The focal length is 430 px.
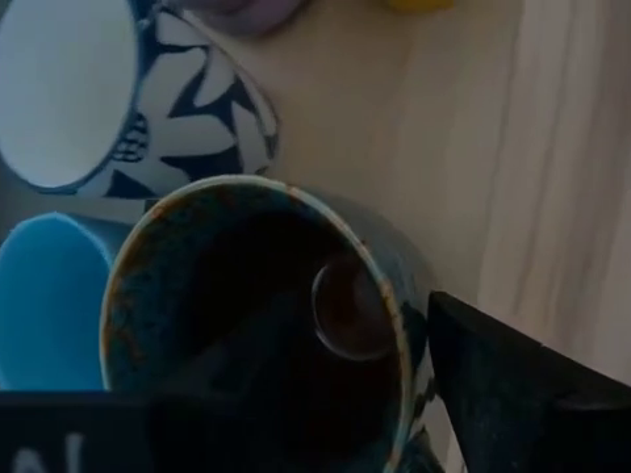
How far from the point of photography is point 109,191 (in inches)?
6.33

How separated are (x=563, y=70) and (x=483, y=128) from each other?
168mm

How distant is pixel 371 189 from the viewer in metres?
0.210

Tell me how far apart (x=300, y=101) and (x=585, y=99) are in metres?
0.211

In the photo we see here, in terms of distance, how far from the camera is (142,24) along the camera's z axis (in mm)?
147

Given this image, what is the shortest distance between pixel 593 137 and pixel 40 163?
12.87 inches

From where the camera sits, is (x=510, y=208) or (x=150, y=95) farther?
(x=510, y=208)

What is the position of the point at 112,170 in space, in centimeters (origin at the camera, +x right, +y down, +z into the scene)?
(-7.1, -2.3, 15.2)

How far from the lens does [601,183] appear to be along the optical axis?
288mm

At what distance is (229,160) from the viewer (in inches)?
7.63

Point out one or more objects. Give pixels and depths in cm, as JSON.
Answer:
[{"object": "dark brown mug", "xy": [264, 327], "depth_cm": 8.3}]

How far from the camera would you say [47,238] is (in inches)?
7.65

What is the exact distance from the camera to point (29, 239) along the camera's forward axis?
7.58 inches

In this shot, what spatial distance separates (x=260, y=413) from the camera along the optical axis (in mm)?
66

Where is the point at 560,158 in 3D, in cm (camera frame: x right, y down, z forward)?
(17.7, -5.7, 29.9)

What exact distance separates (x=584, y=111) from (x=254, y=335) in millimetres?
313

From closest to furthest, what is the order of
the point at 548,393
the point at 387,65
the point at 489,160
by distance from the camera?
the point at 548,393 → the point at 489,160 → the point at 387,65

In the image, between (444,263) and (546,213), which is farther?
(546,213)
